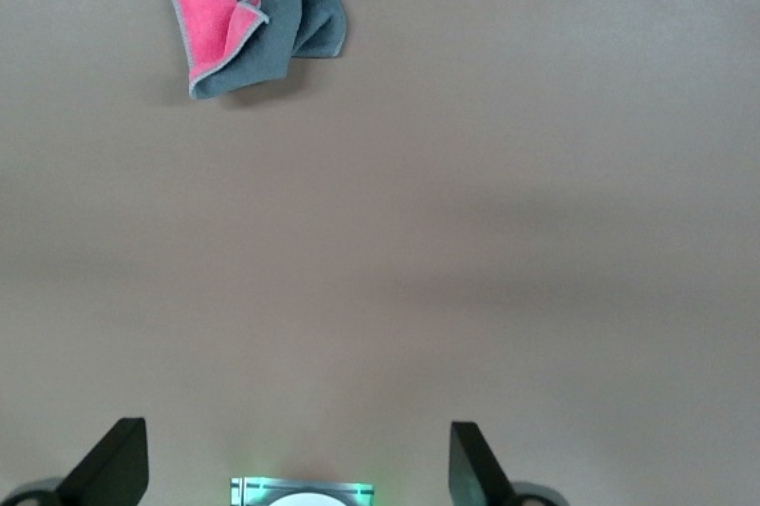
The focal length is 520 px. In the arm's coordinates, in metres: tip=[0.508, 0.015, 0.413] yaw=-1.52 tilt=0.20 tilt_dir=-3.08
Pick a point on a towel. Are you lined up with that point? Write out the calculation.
Towel: pixel (241, 43)
Spot straight below the gripper: (322, 181)
Offset right in the picture: about -0.065 m
Offset up in the picture: about 0.135 m
Picture right, in the arm's axes = (cos(yaw), sin(yaw)) = (cos(-1.52), sin(-1.52)) = (0.051, -0.999)
Picture up, in the arm's axes = (-sin(yaw), cos(yaw)) = (0.999, 0.051)
Move = offset right * picture right + offset up * picture up = -0.065 * (0.051, -0.999) + 0.135 * (0.999, 0.051) = (0.132, 0.072) m
New position = tip + move = (0.508, 0.015) + (0.132, 0.072) = (0.640, 0.087) m
Distance to move = sqrt(0.132^2 + 0.072^2) = 0.150 m
Lined up (within 0.02 m)? 0.150 >= 0.02, so no
